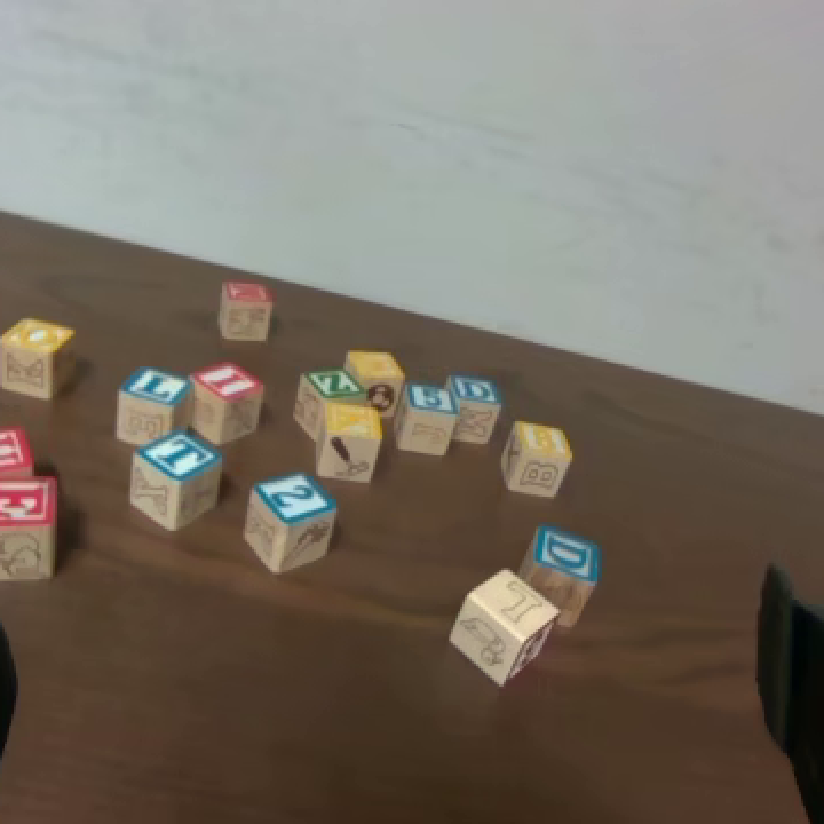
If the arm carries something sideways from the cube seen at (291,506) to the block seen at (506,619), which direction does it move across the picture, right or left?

right

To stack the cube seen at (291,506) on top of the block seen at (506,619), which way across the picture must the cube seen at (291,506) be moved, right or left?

right

